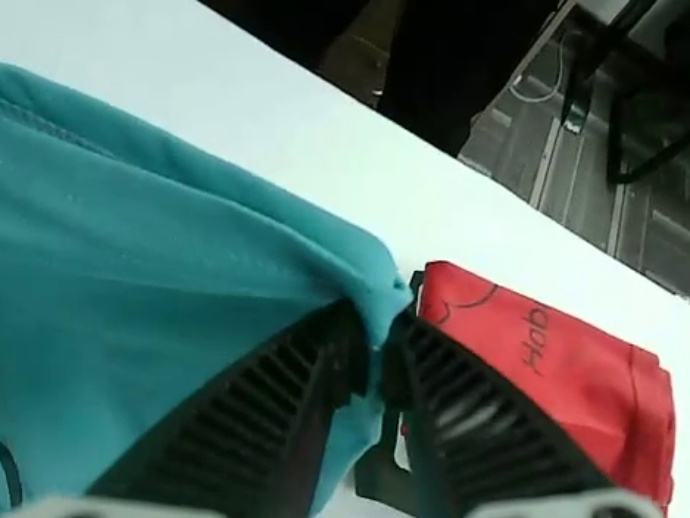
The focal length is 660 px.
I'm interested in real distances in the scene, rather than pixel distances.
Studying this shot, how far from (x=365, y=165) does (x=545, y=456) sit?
436 mm

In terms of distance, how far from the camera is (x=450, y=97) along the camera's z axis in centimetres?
94.2

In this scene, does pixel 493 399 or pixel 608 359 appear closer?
pixel 493 399

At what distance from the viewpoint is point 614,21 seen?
1.91m

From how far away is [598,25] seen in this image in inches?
79.75

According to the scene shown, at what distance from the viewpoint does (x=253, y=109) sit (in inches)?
19.90

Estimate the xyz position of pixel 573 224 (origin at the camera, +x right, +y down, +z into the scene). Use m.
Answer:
(0.569, -0.085, 1.612)

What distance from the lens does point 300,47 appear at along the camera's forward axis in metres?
1.04

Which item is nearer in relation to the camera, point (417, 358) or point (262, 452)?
point (262, 452)

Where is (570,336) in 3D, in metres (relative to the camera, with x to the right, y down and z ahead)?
(0.138, 0.048, 0.400)

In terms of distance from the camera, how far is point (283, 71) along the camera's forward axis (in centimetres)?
53.6

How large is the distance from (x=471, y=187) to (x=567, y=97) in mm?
1513

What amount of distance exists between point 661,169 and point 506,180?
58.2 cm

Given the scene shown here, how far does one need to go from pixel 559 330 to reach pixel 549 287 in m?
0.12

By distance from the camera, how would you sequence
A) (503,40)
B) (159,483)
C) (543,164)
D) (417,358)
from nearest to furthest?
(159,483), (417,358), (503,40), (543,164)

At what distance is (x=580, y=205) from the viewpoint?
5.448ft

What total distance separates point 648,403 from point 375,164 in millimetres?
261

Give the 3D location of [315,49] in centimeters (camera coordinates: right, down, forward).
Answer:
(-4.7, -33.3, 104.7)

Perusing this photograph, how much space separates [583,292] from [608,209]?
1282mm

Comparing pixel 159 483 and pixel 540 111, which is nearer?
pixel 159 483

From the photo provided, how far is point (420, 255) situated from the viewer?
1.600 ft

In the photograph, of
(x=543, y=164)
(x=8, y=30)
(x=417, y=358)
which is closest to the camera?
(x=417, y=358)

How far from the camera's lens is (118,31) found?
1.640 ft
